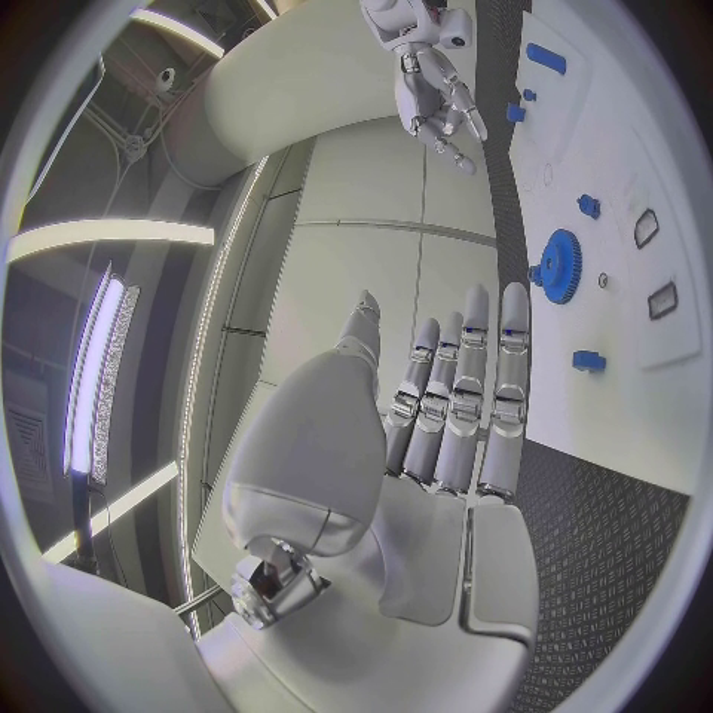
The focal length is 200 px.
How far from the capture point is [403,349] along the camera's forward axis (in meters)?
0.987

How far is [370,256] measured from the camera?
41.09 inches

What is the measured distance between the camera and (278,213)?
1664 mm

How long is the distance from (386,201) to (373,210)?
0.300ft

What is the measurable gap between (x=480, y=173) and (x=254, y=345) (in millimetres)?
1988

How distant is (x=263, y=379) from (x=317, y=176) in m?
1.138

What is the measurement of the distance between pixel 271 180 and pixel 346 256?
5.064 ft

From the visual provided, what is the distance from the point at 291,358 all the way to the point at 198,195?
2055 mm

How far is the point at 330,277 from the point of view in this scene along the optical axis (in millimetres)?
1087

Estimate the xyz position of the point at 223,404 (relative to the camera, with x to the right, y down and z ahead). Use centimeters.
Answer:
(-131.0, 34.6, 166.9)

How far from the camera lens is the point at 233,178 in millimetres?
1571

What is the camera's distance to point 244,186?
4.939 feet

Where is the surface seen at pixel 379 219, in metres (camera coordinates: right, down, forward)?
(0.112, -0.641, 1.038)

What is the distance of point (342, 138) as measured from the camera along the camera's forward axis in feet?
3.660

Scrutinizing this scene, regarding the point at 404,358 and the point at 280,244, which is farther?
the point at 280,244

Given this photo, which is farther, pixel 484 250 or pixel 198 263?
pixel 198 263

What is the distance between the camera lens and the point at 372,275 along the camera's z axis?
1.038 metres

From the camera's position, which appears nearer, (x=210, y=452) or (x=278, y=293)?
(x=278, y=293)

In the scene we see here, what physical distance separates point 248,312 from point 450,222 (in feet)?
5.571

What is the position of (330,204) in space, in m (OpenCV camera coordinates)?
(-0.181, -0.774, 1.105)

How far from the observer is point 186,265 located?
161.8 centimetres
